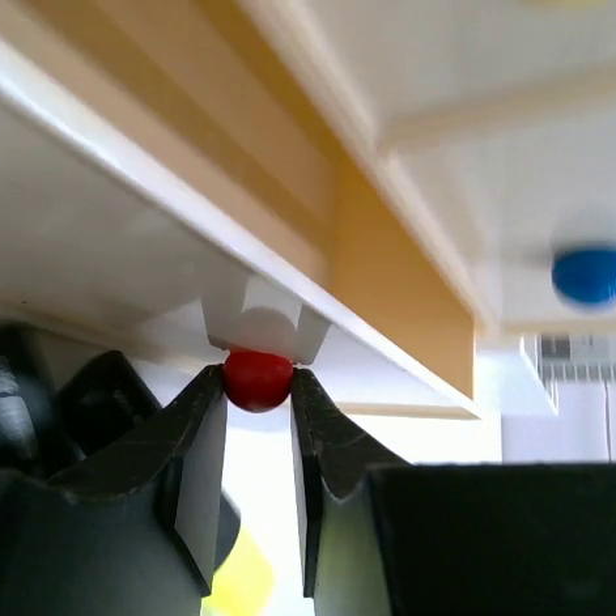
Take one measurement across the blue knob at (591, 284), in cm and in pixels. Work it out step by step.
Real size ≈ 1.6 cm
Opposite edges: (591, 247), (591, 306)
Apparent size = 306 - 247 = 59 px
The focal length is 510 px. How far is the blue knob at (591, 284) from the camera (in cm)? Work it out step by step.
Depth = focal length · real size / apparent size = 510 · 1.6 / 59 = 13.8 cm
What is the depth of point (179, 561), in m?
0.083
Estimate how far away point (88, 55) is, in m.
0.129
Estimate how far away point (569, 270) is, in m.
0.138
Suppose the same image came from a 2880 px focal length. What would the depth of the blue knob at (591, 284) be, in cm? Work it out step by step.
Depth = focal length · real size / apparent size = 2880 · 1.6 / 59 = 78.1 cm
